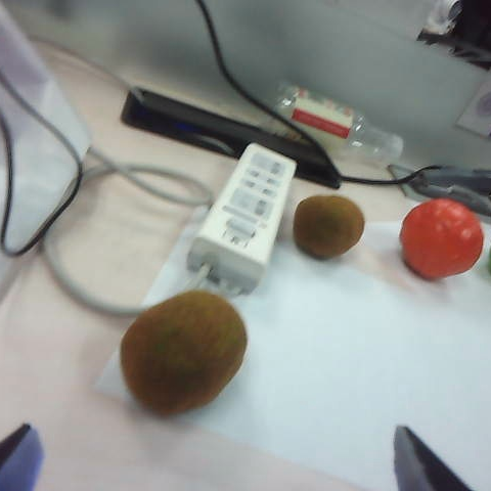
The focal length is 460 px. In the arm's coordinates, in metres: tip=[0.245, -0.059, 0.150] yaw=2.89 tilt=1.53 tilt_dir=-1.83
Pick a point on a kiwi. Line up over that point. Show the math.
Kiwi: pixel (183, 348)
Spot straight below the gripper: below the picture
Offset right in the picture ≈ -0.002 m
Offset up in the picture ≈ 0.106 m
Picture right, in the arm's axes = (cos(yaw), sin(yaw)) = (cos(2.89), sin(2.89)) = (-0.969, 0.249)
Picture up, in the arm's axes = (-sin(yaw), cos(yaw)) = (-0.249, -0.969)
Move = offset right × picture right + offset up × picture up = -0.002 × (-0.969, 0.249) + 0.106 × (-0.249, -0.969) = (-0.024, -0.103) m
New position = tip + move = (0.245, -0.059) + (-0.024, -0.103) = (0.221, -0.162) m
Length of the move = √((-0.024)² + (-0.103)²) = 0.106 m
Lined up already (within 0.02 m)? 0.106 ≥ 0.02, so no
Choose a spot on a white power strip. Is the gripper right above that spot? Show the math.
White power strip: pixel (235, 239)
Spot straight below the gripper: below the picture
Offset right in the picture ≈ 0.018 m
Offset up in the picture ≈ 0.228 m
Picture right, in the arm's axes = (cos(yaw), sin(yaw)) = (cos(2.89), sin(2.89)) = (-0.969, 0.249)
Picture up, in the arm's axes = (-sin(yaw), cos(yaw)) = (-0.249, -0.969)
Move = offset right × picture right + offset up × picture up = 0.018 × (-0.969, 0.249) + 0.228 × (-0.249, -0.969) = (-0.074, -0.216) m
New position = tip + move = (0.245, -0.059) + (-0.074, -0.216) = (0.171, -0.275) m
Length of the move = √((-0.074)² + (-0.216)²) = 0.228 m
Lined up (within 0.02 m)? 0.228 ≥ 0.02, so no
